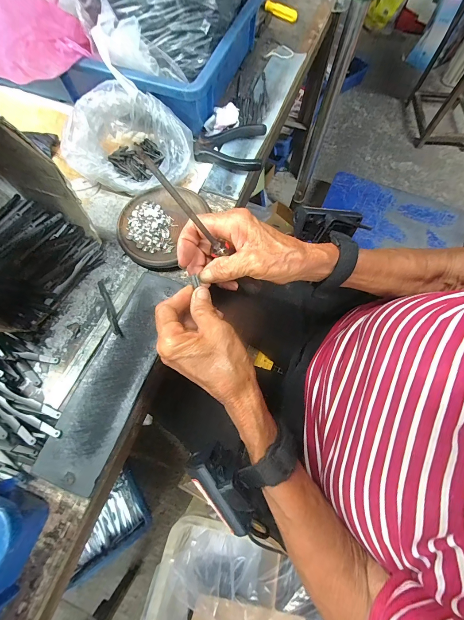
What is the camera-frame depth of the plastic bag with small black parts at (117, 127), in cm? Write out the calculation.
Edges: (70, 115), (191, 167)
Actual span across the view ≈ 16.7 cm
Apparent span = √((191 − 70)² + (167 − 115)²) = 132 px
Focal length ≈ 280 px
Distance = focal length × actual span / apparent span = 280 × 16.7 / 132 = 35.4 cm
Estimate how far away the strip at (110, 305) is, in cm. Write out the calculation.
Edges: (101, 280), (119, 337)
Actual span across the view ≈ 6.5 cm
Apparent span = √((119 − 101)² + (337 − 280)²) = 60 px
Distance = focal length × actual span / apparent span = 280 × 6.5 / 60 = 30.3 cm
